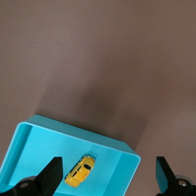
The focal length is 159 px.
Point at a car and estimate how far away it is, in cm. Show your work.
Pixel: (80, 171)
Endpoints: (69, 185), (92, 157)
Size in pixels = sqrt((92 - 69)**2 + (185 - 157)**2) = 36 px
Real size ~ 10.2 cm
Distance from the camera = focal length * real size / size in pixels = 159 * 10.2 / 36 = 45.0 cm
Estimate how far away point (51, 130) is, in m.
0.358
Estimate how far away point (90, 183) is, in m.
0.524
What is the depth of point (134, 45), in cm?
47.6
